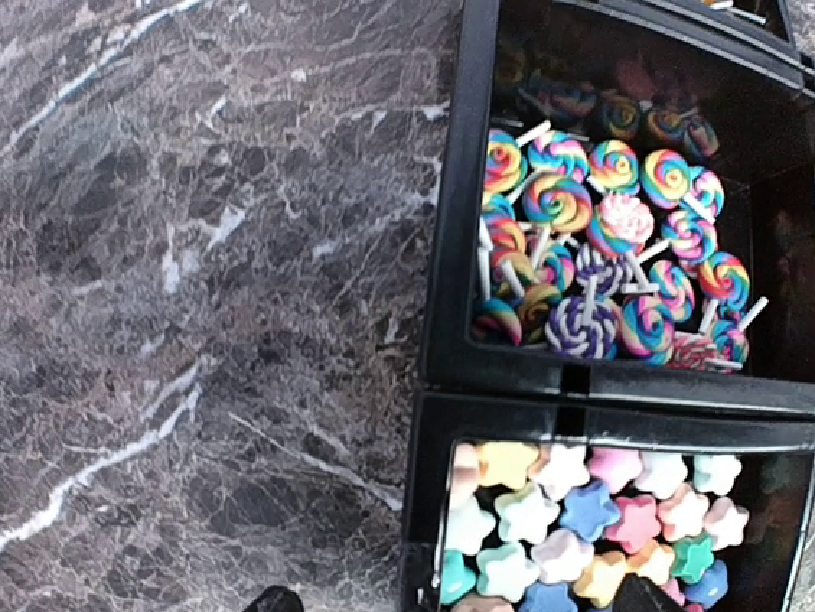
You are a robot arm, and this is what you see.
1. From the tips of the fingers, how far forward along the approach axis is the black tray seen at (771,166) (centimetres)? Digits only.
13.6
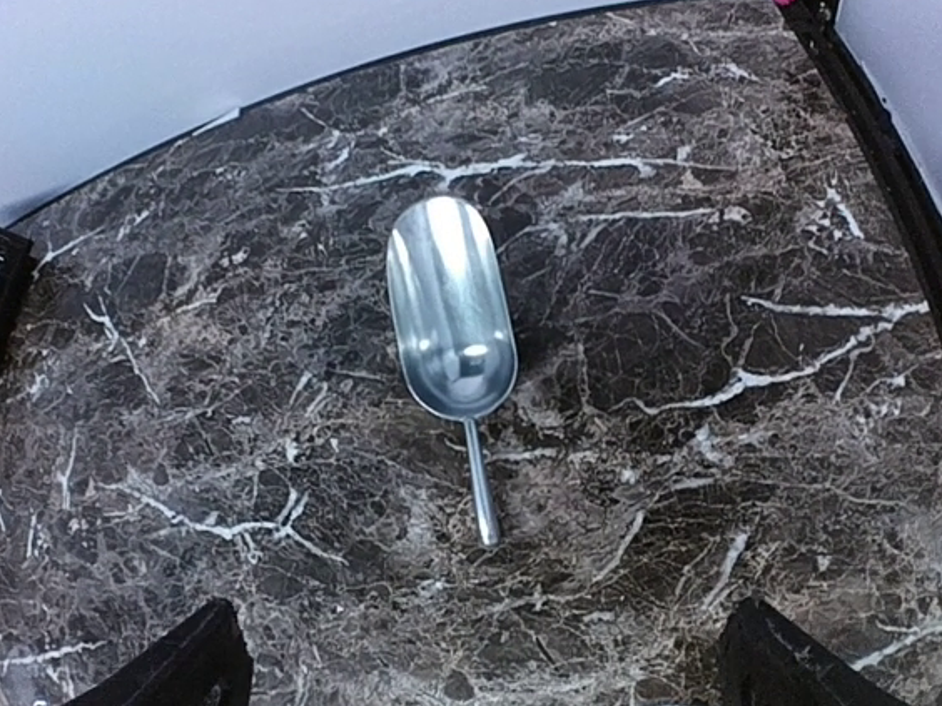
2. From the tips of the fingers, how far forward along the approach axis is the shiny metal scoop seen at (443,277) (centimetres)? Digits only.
20.6
